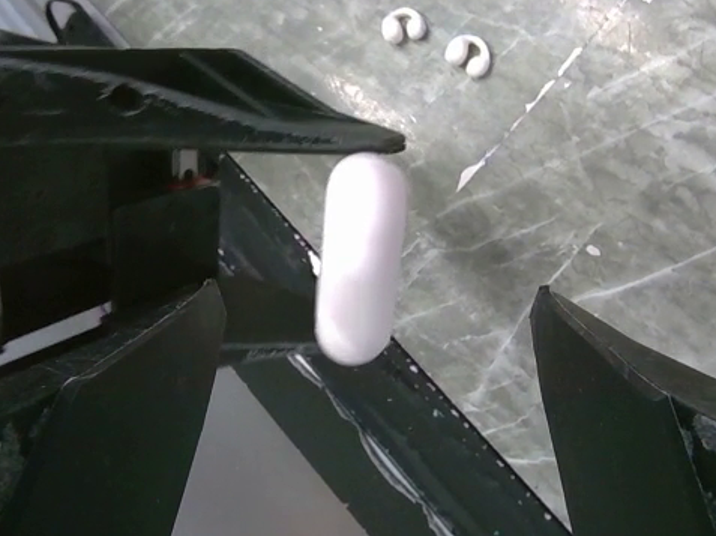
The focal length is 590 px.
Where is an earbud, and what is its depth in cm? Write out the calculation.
Pixel: (406, 21)
Opposite edges: (382, 29), (423, 21)
Size in the image = sqrt((423 - 382)**2 + (29 - 21)**2) = 42 px
Physical size ~ 2.6 cm
Distance from the camera = focal length * physical size / size in the image = 590 * 2.6 / 42 = 36.5 cm
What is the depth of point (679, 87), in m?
0.32
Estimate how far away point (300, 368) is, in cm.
42.7
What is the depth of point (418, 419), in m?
0.39
